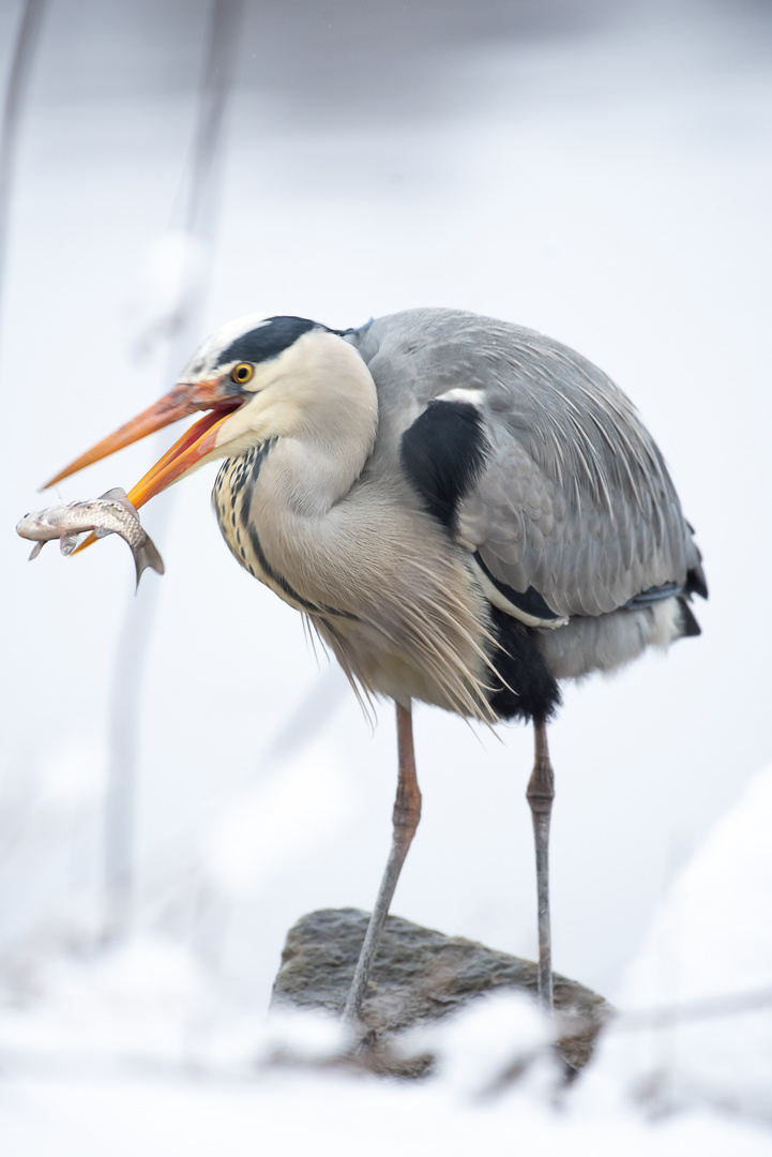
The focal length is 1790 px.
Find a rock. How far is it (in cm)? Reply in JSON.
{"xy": [418, 982], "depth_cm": 130.2}
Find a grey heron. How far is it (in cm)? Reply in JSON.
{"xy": [436, 523], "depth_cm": 110.1}
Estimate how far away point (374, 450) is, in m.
1.105
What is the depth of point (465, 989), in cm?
128.2
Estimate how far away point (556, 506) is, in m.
1.142
